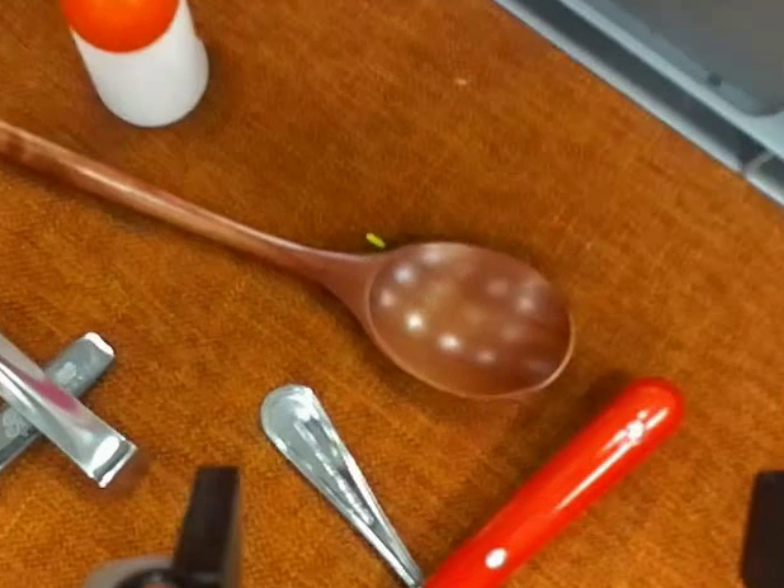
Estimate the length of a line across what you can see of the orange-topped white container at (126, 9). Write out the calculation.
Physical span ≈ 2.9 cm
Opposite edges: (79, 51), (187, 6)
Span in pixels = √((187 − 79)² + (51 − 6)²) = 117 px
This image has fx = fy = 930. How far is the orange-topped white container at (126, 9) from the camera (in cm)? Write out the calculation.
Distance from the camera = focal length × physical span / span in pixels = 930 × 2.9 / 117 = 23.1 cm
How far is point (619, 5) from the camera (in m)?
0.256
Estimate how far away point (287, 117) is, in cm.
27.1
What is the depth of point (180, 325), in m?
0.265
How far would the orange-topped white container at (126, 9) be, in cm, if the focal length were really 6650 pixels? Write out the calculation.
Distance from the camera = focal length × physical span / span in pixels = 6650 × 2.9 / 117 = 164.8 cm
